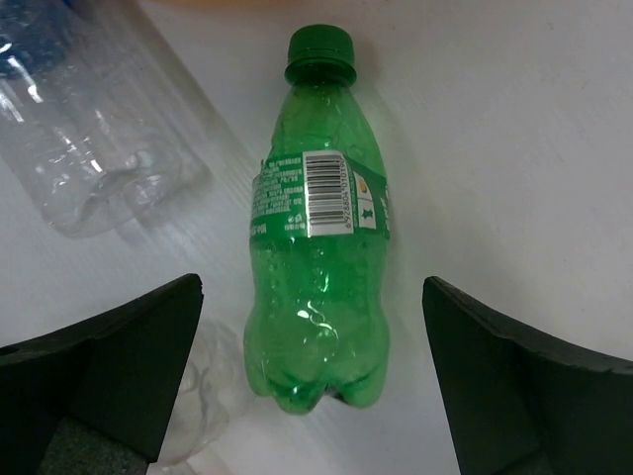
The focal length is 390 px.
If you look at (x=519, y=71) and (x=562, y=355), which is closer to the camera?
(x=562, y=355)

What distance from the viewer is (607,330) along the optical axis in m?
0.191

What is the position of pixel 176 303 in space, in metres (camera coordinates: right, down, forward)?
(-0.048, 0.022, 0.125)

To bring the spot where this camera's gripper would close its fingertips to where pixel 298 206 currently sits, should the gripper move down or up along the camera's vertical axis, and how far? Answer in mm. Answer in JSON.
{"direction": "up", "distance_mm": 29}

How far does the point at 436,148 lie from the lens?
0.626 feet

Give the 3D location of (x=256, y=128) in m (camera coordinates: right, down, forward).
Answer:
(-0.035, -0.055, 0.199)

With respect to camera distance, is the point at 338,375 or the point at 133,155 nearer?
the point at 338,375

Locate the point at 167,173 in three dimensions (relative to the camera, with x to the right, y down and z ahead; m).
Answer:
(-0.084, -0.033, 0.207)

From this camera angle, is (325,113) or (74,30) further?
(74,30)

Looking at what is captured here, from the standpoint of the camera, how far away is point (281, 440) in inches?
8.53

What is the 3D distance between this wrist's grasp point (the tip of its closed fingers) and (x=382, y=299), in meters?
0.065

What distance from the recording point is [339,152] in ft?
0.480

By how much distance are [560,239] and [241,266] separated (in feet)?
0.531

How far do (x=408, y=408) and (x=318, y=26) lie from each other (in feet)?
0.635

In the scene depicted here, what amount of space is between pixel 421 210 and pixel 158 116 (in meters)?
0.146

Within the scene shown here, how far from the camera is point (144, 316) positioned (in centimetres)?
10.4

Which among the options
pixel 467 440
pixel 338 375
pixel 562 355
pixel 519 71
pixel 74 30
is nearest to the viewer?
pixel 562 355

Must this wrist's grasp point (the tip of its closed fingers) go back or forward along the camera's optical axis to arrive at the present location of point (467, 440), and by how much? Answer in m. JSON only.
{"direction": "back", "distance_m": 0.049}

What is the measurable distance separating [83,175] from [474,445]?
8.80 inches

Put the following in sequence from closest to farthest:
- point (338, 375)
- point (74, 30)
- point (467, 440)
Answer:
point (467, 440) → point (338, 375) → point (74, 30)

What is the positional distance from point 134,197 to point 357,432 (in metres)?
0.177

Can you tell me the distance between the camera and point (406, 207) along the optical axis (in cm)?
19.5

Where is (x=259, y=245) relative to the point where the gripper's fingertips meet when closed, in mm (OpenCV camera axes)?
(-20, -15, 2)

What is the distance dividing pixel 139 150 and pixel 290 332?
13.5cm

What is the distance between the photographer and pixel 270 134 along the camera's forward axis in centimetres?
19.9

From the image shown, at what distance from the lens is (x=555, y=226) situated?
7.43 inches

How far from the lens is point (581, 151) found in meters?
0.184
